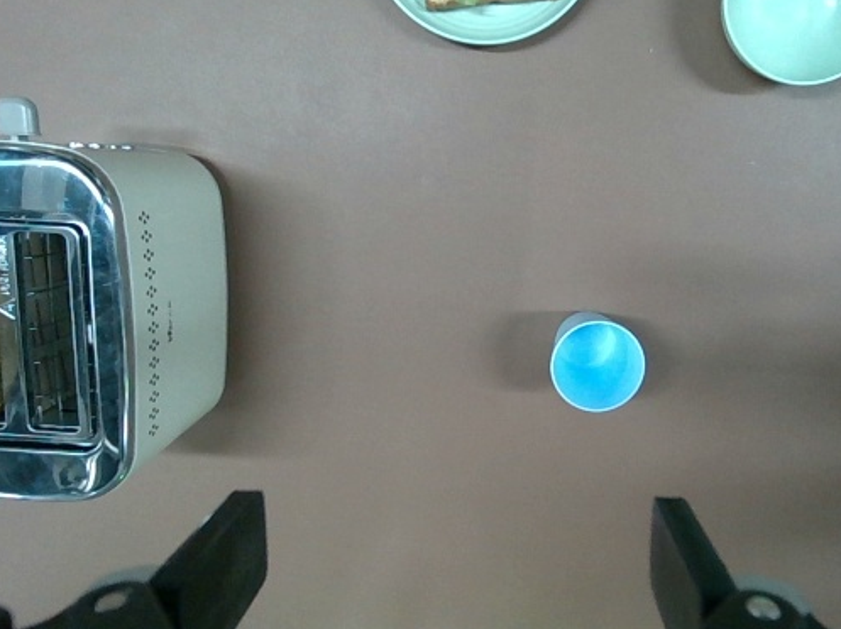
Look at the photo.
Query: The gripper tips — how far from the cup at (599, 360), in cm?
Result: Something like 44.8 cm.
